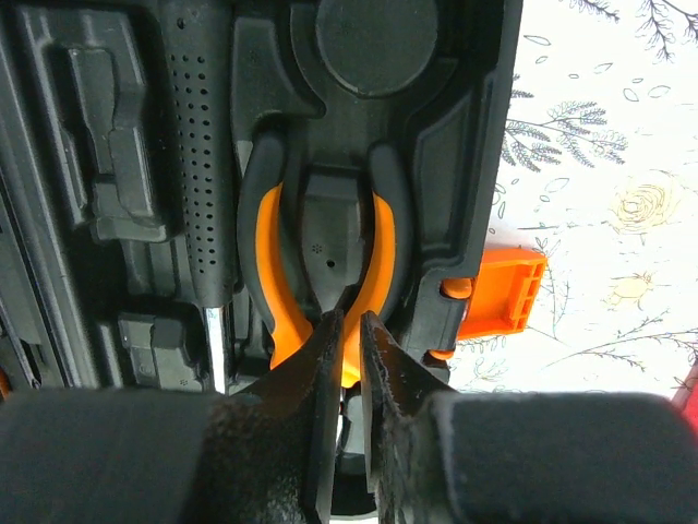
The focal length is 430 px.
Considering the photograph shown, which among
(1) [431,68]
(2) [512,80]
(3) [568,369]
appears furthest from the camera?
(3) [568,369]

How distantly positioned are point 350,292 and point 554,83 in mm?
100

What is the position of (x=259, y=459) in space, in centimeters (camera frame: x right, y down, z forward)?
(-0.8, 1.7, 3.8)

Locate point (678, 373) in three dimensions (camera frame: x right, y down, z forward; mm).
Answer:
(152, 50, 197)

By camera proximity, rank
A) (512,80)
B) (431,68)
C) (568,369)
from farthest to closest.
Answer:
(568,369)
(431,68)
(512,80)

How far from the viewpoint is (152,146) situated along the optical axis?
0.441 ft

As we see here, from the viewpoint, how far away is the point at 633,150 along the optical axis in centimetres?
15.0

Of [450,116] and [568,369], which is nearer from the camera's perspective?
[450,116]

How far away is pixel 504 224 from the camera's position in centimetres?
16.6

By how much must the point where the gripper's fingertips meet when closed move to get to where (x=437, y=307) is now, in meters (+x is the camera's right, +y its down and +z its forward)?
(0.030, -0.005, -0.002)

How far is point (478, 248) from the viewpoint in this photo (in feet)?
0.443

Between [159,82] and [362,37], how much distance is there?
6.5 cm

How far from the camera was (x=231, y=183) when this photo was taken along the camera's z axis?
0.143 m

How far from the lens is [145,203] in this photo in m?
0.141

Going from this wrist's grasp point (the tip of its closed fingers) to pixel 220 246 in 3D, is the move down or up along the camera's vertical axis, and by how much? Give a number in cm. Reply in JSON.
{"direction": "up", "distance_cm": 2.6}

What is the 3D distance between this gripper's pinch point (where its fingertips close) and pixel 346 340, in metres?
0.010

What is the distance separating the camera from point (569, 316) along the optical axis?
185 millimetres

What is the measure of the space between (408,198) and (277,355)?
0.075m

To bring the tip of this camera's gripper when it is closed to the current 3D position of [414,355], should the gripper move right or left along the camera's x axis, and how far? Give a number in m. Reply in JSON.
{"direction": "right", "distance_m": 0.024}

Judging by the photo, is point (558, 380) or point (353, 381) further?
point (558, 380)

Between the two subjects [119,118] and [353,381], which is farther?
[353,381]

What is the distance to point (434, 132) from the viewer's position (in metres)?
0.125

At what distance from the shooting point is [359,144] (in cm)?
14.5

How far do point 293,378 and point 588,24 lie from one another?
0.138 metres

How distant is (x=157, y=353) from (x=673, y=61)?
21.2 cm

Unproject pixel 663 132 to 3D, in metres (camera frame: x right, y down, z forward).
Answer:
(0.108, -0.047, 0.146)

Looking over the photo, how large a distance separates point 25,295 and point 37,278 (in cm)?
1.9
